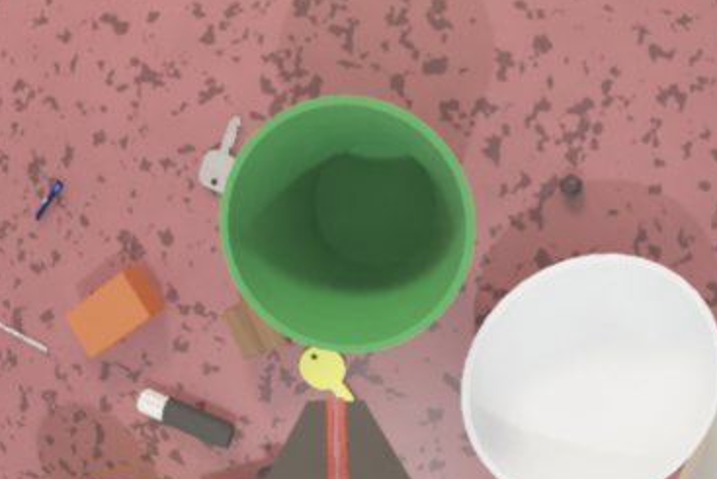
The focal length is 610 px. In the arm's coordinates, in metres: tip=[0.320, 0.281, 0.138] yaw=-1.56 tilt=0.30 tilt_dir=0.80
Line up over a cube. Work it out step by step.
Cube: pixel (253, 331)
Where the gripper would land: (415, 249)
Offset right in the image ≈ -0.072 m
Offset up in the image ≈ -0.036 m
Image right, in the arm's axes = (cos(yaw), sin(yaw)) = (cos(-1.56), sin(-1.56)) = (0.011, -1.000)
Image up, in the arm's axes = (-sin(yaw), cos(yaw)) = (1.000, 0.011)
Move = offset right × image right + offset up × image up = -0.072 × (0.011, -1.000) + (-0.036) × (1.000, 0.011) = (-0.037, 0.072) m
Target = tip + move = (0.320, 0.281) + (-0.037, 0.072) = (0.283, 0.353) m
Length of the move = √((-0.037)² + 0.072²) = 0.081 m
Lined up before moving (within 0.02 m)? 0.081 ≥ 0.02, so no
